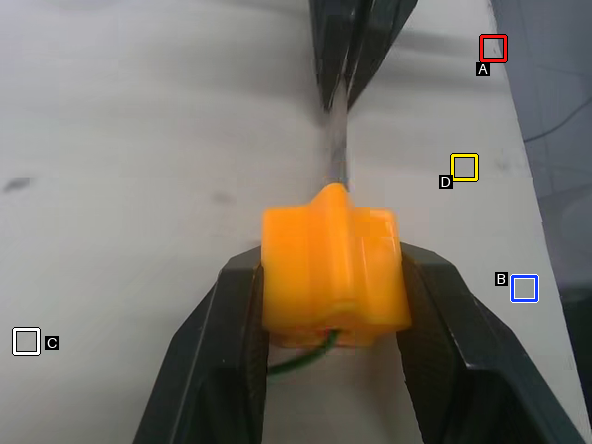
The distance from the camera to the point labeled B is 10.6 cm.
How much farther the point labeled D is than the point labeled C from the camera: 3.7 cm.
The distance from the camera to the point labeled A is 16.0 cm.
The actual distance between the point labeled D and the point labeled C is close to 14.0 cm.
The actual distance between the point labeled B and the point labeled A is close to 11.2 cm.
